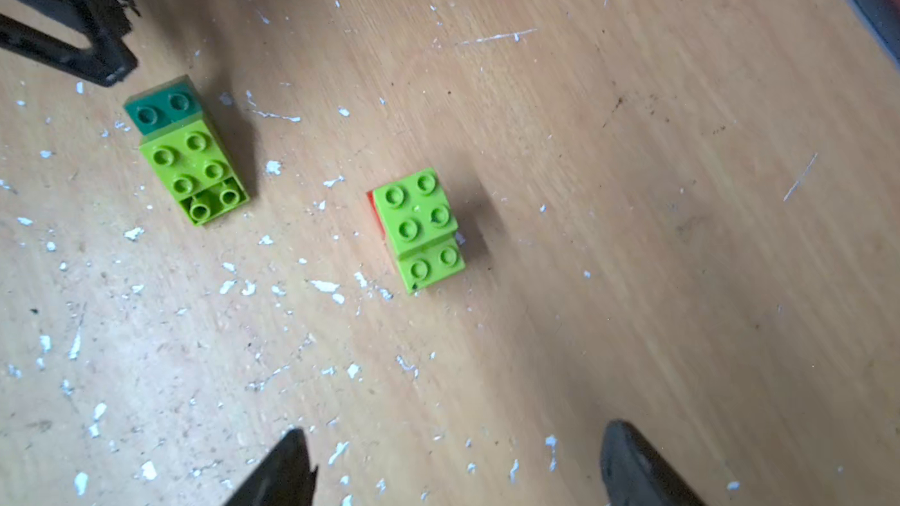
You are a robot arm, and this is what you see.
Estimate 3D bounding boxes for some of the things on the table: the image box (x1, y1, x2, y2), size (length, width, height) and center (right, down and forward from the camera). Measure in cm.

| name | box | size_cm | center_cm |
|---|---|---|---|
| green toy brick | [370, 168, 465, 291] | [4.6, 3.2, 6.2] | [-1.8, -0.8, 22.9] |
| green toy brick | [140, 113, 248, 225] | [4.1, 3.3, 3.8] | [-13.3, -4.1, 22.8] |

